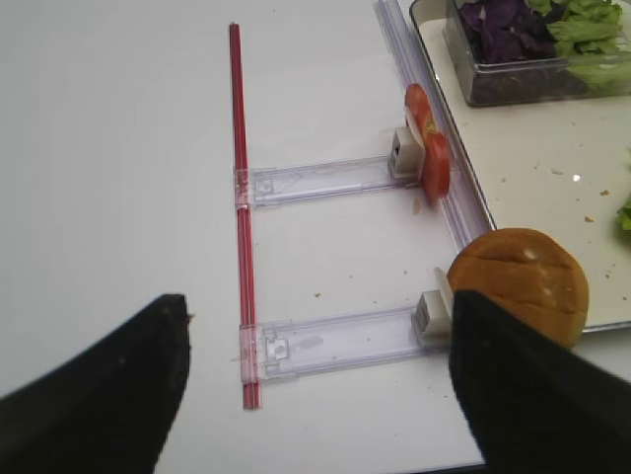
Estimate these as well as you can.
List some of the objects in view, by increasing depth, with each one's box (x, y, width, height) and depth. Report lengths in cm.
- brown burger bun: [448, 228, 141, 120]; 29.3 cm
- red plastic strip: [229, 24, 32, 385]; 31.7 cm
- clear plastic rail: [241, 307, 207, 76]; 33.1 cm
- red tomato slice: [420, 132, 31, 71]; 35.3 cm
- clear plastic rail: [375, 0, 120, 250]; 38.1 cm
- metal tray: [410, 0, 221, 332]; 40.1 cm
- clear plastic rail: [236, 156, 181, 51]; 40.8 cm
- clear plastic container: [445, 0, 186, 107]; 42.2 cm
- purple cabbage: [459, 0, 105, 64]; 46.2 cm

